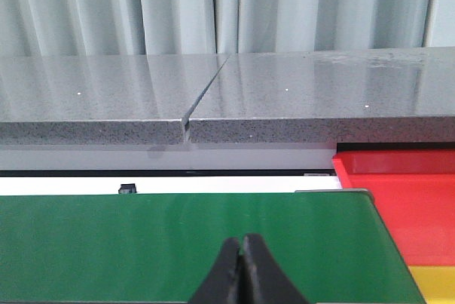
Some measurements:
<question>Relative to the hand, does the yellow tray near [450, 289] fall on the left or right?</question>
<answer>Right</answer>
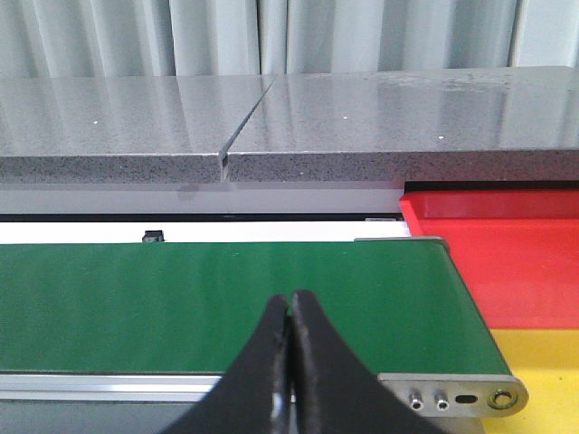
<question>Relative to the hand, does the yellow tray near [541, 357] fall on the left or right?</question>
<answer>Right</answer>
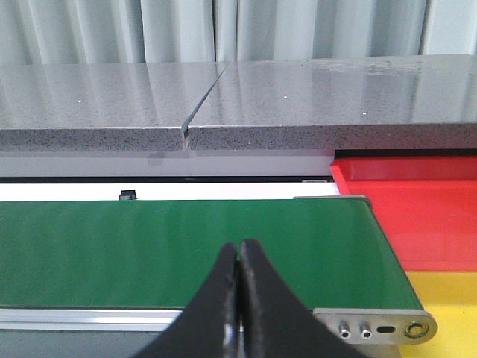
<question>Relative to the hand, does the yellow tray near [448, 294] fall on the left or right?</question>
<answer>Right</answer>
